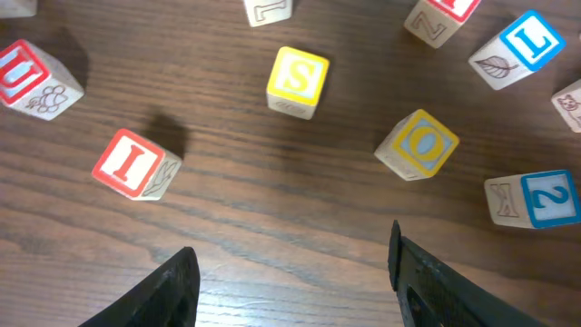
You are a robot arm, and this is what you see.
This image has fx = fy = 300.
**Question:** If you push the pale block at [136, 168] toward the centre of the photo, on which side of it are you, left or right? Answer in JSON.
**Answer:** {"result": "left"}

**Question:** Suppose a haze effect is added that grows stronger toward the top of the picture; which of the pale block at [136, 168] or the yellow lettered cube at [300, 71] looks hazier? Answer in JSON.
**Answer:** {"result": "the yellow lettered cube"}

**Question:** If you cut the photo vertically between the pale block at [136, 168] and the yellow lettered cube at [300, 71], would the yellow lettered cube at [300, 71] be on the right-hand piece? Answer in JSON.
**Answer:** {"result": "yes"}

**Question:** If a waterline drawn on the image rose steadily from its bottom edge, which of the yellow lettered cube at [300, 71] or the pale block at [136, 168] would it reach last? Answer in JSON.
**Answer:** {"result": "the yellow lettered cube"}

